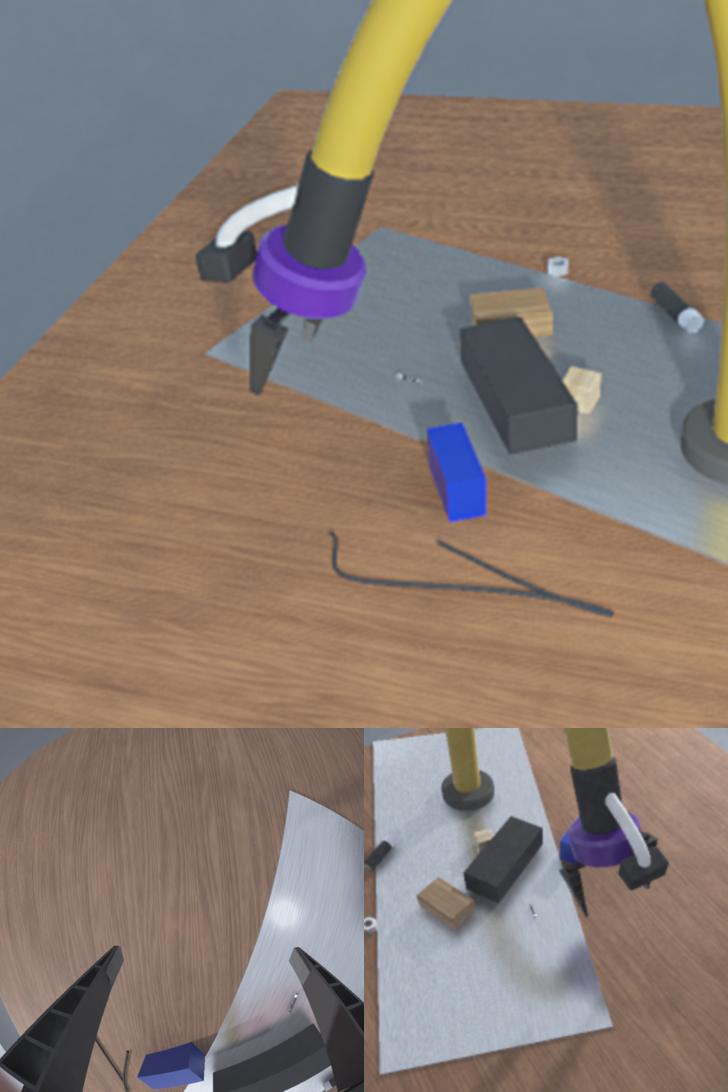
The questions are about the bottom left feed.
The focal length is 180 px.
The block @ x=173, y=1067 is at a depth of 13.6 centimetres.
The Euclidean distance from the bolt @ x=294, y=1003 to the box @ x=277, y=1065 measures 7.4 centimetres.
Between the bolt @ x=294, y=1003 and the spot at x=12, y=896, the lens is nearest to the bolt @ x=294, y=1003.
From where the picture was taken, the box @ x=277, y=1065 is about 12.3 centimetres away.
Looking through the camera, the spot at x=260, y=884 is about 13.9 centimetres away.
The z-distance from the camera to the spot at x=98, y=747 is 14.3 centimetres.
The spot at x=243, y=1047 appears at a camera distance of 15.5 centimetres.
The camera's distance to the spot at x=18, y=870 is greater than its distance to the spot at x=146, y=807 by 3.0 centimetres.
